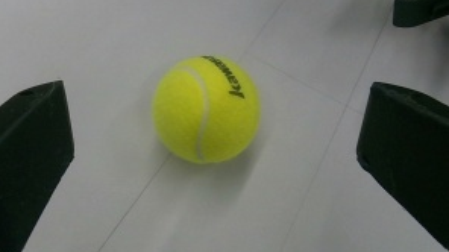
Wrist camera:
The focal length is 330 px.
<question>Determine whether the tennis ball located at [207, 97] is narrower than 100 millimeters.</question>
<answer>yes</answer>
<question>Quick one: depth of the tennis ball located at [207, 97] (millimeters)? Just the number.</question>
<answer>177</answer>
